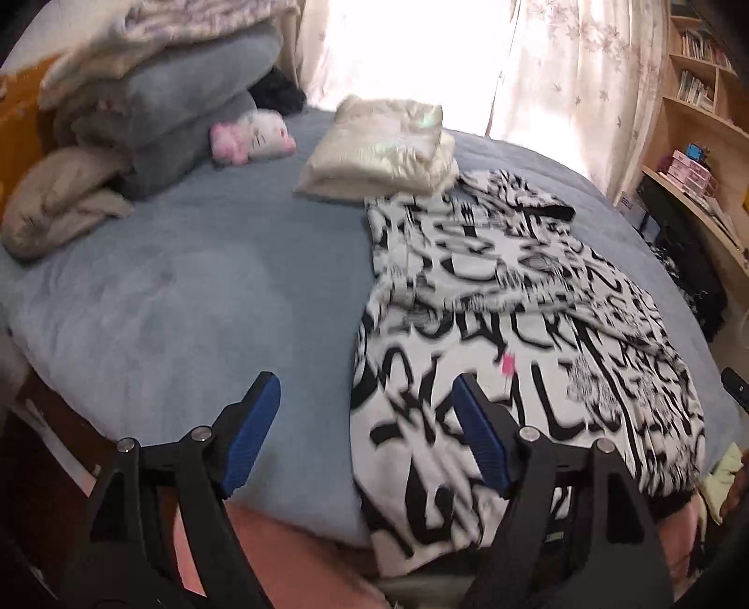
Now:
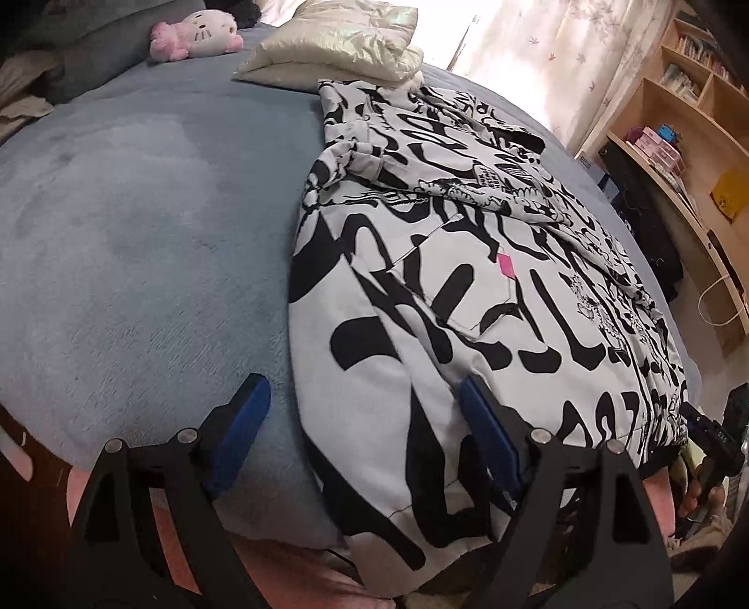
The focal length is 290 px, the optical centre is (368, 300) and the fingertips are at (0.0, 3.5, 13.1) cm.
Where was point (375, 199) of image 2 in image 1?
[409, 326]
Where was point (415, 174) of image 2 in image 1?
[442, 298]
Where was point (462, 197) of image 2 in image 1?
[480, 310]
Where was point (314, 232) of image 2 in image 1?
[363, 374]
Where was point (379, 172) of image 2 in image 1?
[414, 302]
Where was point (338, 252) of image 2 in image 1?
[377, 380]
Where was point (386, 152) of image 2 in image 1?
[419, 280]
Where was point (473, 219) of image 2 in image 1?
[489, 326]
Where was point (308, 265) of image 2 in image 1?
[360, 391]
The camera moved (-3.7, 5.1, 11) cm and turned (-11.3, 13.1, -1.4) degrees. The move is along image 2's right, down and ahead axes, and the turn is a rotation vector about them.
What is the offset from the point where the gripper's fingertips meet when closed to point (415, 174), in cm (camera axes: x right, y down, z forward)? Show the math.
Same point in image 1: (442, 298)
Lens distortion: too large to triangulate
Estimated depth ~ 27.4 cm
Right of the camera ~ 4.9 cm
Down from the camera ~ -12.8 cm
Offset = (right, down, depth) - fingertips = (4.9, -12.8, 27.4) - (0.0, 3.5, 13.1) = (4.9, -16.3, 14.3) cm
Would closing now pinch that exact spot? no
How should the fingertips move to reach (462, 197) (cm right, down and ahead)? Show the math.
Same point in image 1: (480, 310)
Lens distortion: too large to triangulate
Estimated depth ~ 28.8 cm
Right of the camera ~ 10.2 cm
Down from the camera ~ -11.2 cm
Offset = (right, down, depth) - fingertips = (10.2, -11.2, 28.8) - (0.0, 3.5, 13.1) = (10.2, -14.7, 15.7) cm
Would closing now pinch that exact spot? no
